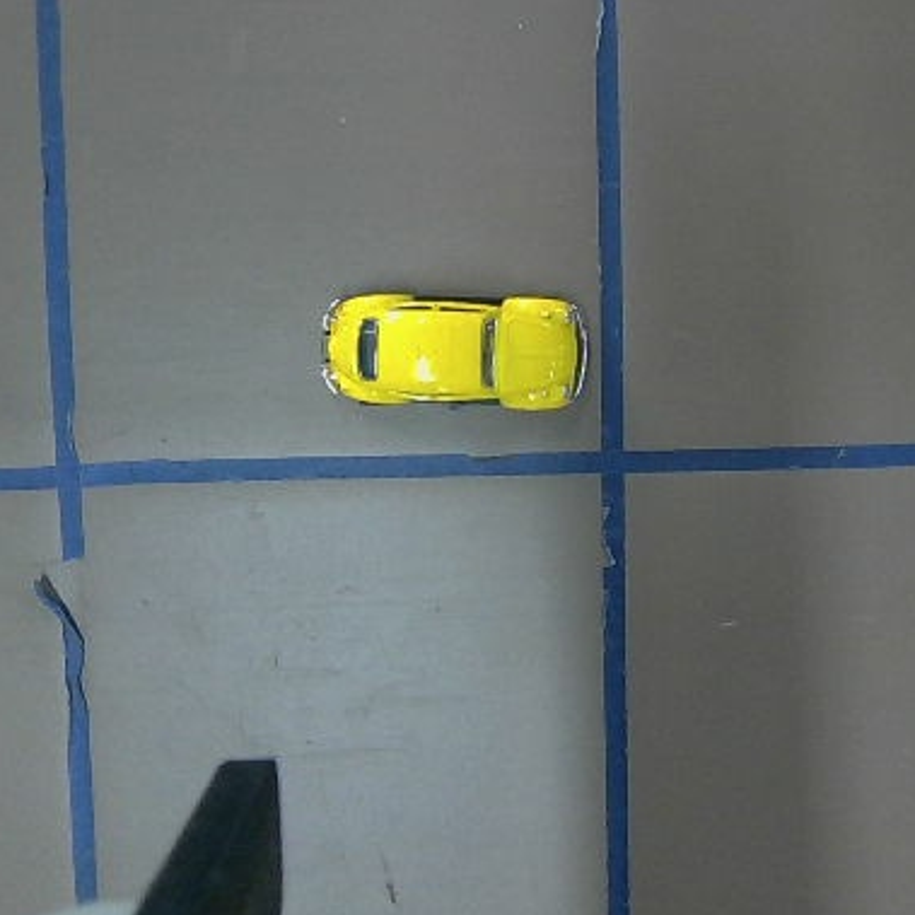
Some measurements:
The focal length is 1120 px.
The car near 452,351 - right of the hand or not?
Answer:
no
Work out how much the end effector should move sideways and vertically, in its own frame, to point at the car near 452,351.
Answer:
left 44mm; up 39mm
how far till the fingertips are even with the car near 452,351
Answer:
316mm
